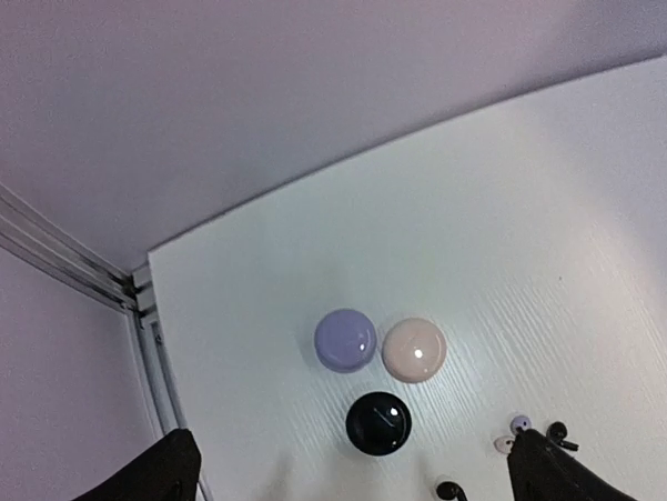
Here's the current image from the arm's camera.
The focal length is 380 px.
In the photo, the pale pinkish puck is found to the right of the gripper.
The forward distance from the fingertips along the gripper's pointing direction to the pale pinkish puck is 16.9 cm.
